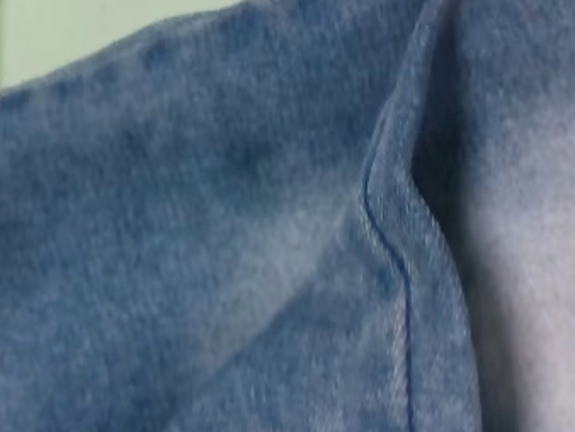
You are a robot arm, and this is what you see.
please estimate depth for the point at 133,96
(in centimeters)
Approximately 22.5 centimeters.
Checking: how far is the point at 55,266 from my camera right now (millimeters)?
That's 221 millimeters.
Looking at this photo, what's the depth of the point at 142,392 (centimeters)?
The camera is 21.4 centimeters from the point at 142,392.
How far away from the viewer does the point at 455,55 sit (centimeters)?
Its depth is about 22.3 centimeters.
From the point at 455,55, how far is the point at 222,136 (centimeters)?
Estimated: 5.2 centimeters.
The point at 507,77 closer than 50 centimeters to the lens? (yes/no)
yes
